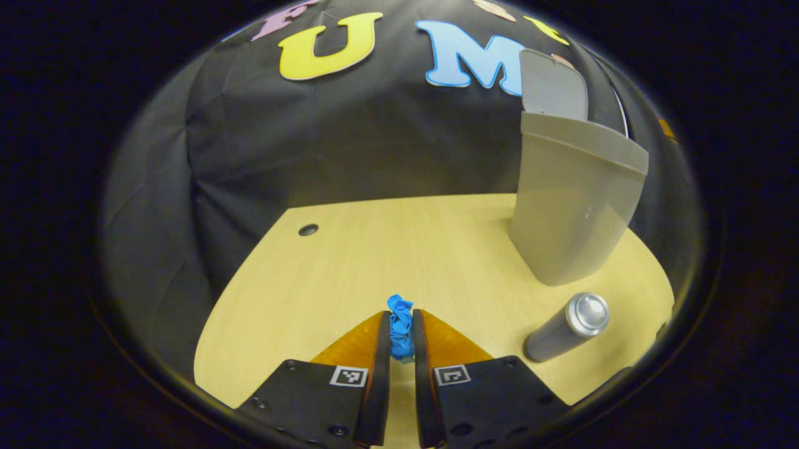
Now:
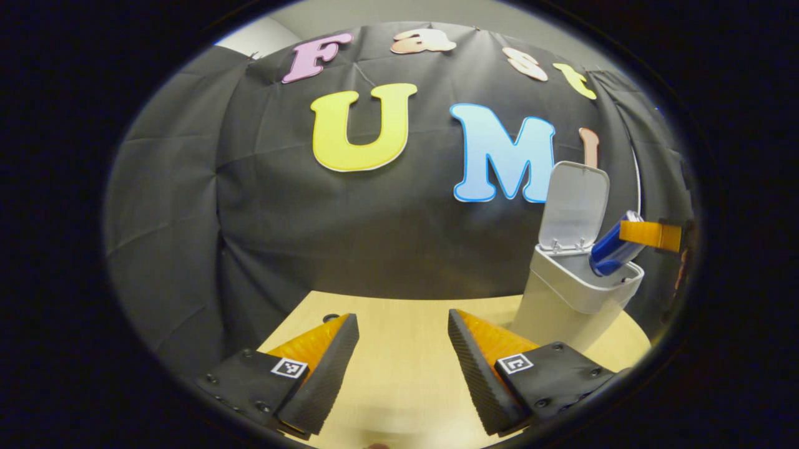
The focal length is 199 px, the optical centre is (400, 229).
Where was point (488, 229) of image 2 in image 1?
[468, 117]
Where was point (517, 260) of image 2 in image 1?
[505, 149]
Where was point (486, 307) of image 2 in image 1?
[480, 202]
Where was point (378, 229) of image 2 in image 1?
[350, 123]
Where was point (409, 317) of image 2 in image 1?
[394, 214]
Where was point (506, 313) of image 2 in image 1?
[503, 208]
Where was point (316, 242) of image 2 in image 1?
[286, 150]
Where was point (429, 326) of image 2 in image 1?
[417, 221]
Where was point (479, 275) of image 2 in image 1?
[466, 167]
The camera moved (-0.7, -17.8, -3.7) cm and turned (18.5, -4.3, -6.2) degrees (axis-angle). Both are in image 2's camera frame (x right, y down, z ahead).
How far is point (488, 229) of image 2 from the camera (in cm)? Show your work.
Same point in image 1: (468, 117)
Lens distortion: too large to triangulate
Depth by eye ≈ 57.3 cm
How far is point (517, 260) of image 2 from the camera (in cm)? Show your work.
Same point in image 1: (505, 149)
Lens distortion: too large to triangulate
Depth by eye ≈ 59.4 cm
